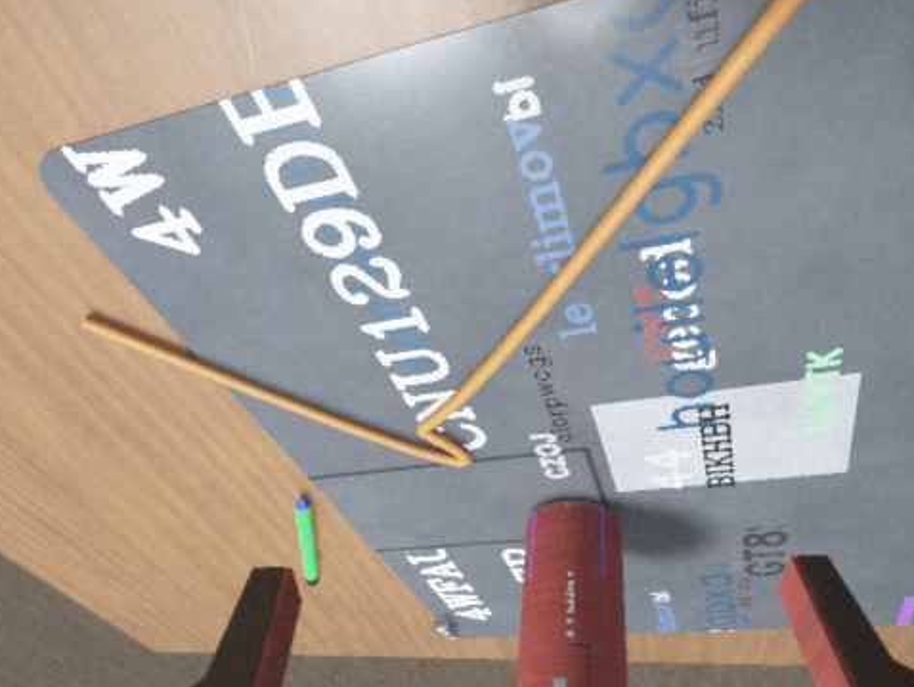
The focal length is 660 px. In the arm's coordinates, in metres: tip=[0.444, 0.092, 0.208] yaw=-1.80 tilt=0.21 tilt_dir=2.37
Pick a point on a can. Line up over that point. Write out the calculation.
Can: pixel (572, 659)
Where the gripper would land: (561, 157)
Offset right in the picture ≈ 0.022 m
Offset up in the picture ≈ -0.196 m
Picture right, in the arm's axes = (cos(yaw), sin(yaw)) = (cos(-1.80), sin(-1.80)) = (-0.227, -0.974)
Picture up, in the arm's axes = (-sin(yaw), cos(yaw)) = (0.974, -0.227)
Move = offset right * picture right + offset up * picture up = 0.022 * (-0.227, -0.974) + (-0.196) * (0.974, -0.227) = (-0.196, 0.023) m
Goal = tip + move = (0.444, 0.092) + (-0.196, 0.023) = (0.248, 0.115) m
Distance to move = sqrt((-0.196)^2 + 0.023^2) = 0.197 m
Already lined up (within 0.02 m)? 0.197 >= 0.02, so no
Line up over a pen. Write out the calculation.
Pen: pixel (306, 540)
Where the gripper would land: (561, 157)
Offset right in the picture ≈ -0.137 m
Offset up in the picture ≈ -0.260 m
Picture right, in the arm's axes = (cos(yaw), sin(yaw)) = (cos(-1.80), sin(-1.80)) = (-0.227, -0.974)
Picture up, in the arm's axes = (-sin(yaw), cos(yaw)) = (0.974, -0.227)
Move = offset right * picture right + offset up * picture up = -0.137 * (-0.227, -0.974) + (-0.260) * (0.974, -0.227) = (-0.222, 0.192) m
Goal = tip + move = (0.444, 0.092) + (-0.222, 0.192) = (0.222, 0.284) m
Distance to move = sqrt((-0.222)^2 + 0.192^2) = 0.294 m
Already lined up (within 0.02 m)? 0.294 >= 0.02, so no
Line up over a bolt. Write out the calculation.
Bolt: pixel (444, 624)
Where the gripper would land: (561, 157)
Offset right in the picture ≈ -0.058 m
Offset up in the picture ≈ -0.377 m
Picture right, in the arm's axes = (cos(yaw), sin(yaw)) = (cos(-1.80), sin(-1.80)) = (-0.227, -0.974)
Picture up, in the arm's axes = (-sin(yaw), cos(yaw)) = (0.974, -0.227)
Move = offset right * picture right + offset up * picture up = -0.058 * (-0.227, -0.974) + (-0.377) * (0.974, -0.227) = (-0.354, 0.142) m
Goal = tip + move = (0.444, 0.092) + (-0.354, 0.142) = (0.090, 0.234) m
Distance to move = sqrt((-0.354)^2 + 0.142^2) = 0.381 m
Already lined up (within 0.02 m)? 0.381 >= 0.02, so no
